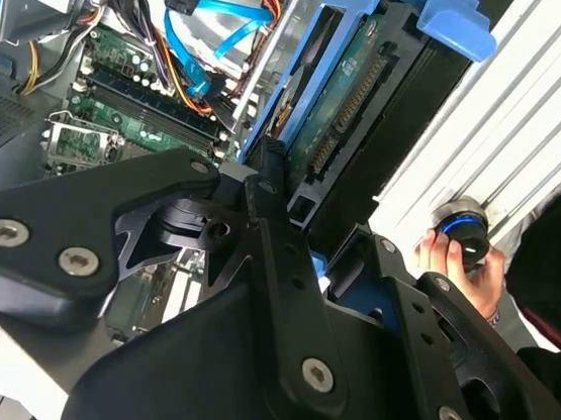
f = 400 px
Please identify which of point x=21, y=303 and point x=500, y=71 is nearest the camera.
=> Point x=21, y=303 is closest.
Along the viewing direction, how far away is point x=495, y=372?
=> Maybe 96 mm.
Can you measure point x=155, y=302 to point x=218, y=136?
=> Looks like 208 mm.
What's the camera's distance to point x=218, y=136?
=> Roughly 408 mm.
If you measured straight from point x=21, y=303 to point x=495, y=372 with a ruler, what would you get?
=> Roughly 101 mm in a straight line.
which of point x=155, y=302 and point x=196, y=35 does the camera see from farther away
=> My answer is point x=155, y=302.
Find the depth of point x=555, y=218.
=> Its depth is about 735 mm.
